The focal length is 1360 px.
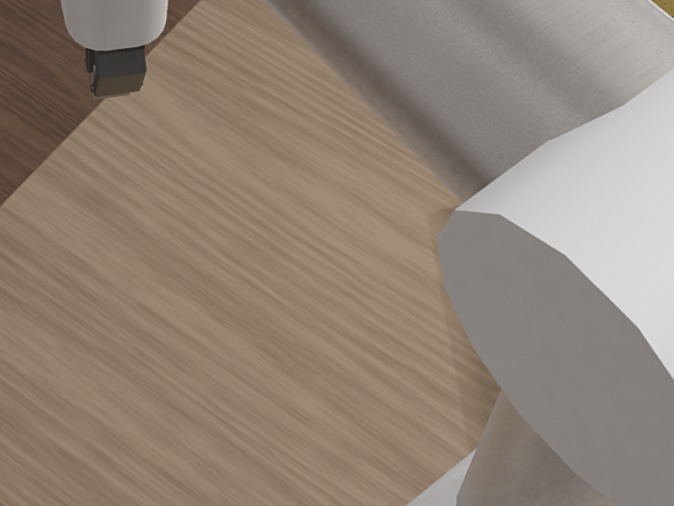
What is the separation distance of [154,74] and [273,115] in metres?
0.10

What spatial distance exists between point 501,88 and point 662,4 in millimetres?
708

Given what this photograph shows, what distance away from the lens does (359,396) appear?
892 millimetres

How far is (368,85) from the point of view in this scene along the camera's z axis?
0.39m

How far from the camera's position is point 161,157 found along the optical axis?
3.215 feet

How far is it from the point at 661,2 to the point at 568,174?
0.74 m

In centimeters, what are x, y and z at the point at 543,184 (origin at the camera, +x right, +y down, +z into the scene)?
(4.8, -1.6, 31.3)

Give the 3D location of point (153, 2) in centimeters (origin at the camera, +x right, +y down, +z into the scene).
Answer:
(-8.6, -11.7, 63.7)

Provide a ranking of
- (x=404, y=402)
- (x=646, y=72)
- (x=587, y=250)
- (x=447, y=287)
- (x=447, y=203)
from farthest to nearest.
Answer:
(x=447, y=203) → (x=404, y=402) → (x=447, y=287) → (x=646, y=72) → (x=587, y=250)

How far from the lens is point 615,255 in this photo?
0.29 meters

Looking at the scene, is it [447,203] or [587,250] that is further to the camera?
[447,203]

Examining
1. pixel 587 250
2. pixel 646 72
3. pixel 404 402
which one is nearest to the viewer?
pixel 587 250

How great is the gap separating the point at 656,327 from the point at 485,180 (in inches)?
3.29

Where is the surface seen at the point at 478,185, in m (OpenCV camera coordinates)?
(0.038, -0.018, 0.362)

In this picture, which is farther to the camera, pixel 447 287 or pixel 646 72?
pixel 447 287

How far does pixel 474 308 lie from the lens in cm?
35.9

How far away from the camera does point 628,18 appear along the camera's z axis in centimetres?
34.9

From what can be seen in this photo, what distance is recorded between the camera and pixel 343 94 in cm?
100.2

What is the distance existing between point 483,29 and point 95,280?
2.031 feet

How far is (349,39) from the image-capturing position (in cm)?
38.9

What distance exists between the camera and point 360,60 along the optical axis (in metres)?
0.39

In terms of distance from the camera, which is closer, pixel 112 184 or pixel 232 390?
pixel 232 390

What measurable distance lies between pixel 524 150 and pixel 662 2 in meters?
0.71
